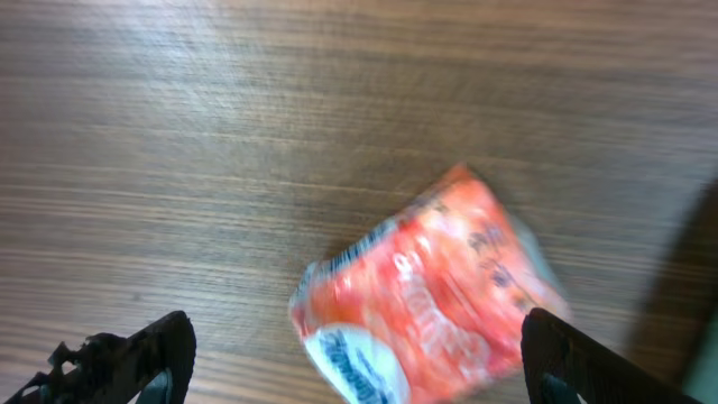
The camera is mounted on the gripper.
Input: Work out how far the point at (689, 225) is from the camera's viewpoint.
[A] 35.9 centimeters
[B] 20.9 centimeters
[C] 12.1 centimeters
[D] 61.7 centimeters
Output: C
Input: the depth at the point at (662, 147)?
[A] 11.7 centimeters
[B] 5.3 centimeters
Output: A
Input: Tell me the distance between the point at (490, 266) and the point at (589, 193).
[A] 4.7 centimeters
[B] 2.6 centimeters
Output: A
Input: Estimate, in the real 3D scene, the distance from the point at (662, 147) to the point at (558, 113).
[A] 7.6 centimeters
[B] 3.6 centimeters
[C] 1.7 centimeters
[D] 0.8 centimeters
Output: B
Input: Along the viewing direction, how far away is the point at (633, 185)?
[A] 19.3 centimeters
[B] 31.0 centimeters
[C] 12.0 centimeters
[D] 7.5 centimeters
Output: C
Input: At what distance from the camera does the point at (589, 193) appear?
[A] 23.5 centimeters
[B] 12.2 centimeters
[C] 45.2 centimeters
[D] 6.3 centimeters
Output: B
